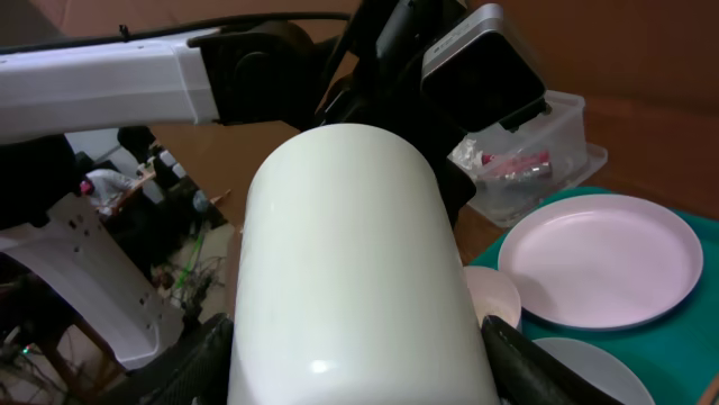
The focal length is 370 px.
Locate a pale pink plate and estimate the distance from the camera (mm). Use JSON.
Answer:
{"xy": [602, 259], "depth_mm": 394}

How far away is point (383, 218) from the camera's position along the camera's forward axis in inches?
3.35

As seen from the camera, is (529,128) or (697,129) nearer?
(697,129)

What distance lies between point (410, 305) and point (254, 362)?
3.2cm

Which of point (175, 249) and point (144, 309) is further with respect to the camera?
point (175, 249)

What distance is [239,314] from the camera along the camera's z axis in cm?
8.3

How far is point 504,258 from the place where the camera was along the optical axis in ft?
1.47

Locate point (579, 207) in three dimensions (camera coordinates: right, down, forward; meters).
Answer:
(0.278, 0.009, 0.451)

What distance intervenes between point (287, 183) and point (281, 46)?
151mm

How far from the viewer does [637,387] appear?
0.868 feet

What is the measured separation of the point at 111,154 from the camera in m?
3.00

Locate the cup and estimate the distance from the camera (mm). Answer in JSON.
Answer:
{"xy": [354, 270], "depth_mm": 74}

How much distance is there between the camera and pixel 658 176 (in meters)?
0.45

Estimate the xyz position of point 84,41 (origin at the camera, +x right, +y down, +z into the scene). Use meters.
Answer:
(-0.185, -0.109, 0.245)

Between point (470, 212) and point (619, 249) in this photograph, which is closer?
point (619, 249)

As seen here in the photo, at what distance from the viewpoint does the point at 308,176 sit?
93 mm

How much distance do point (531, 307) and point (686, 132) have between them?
1.118ft

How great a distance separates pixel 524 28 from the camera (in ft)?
2.32

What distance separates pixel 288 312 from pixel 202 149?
0.92m
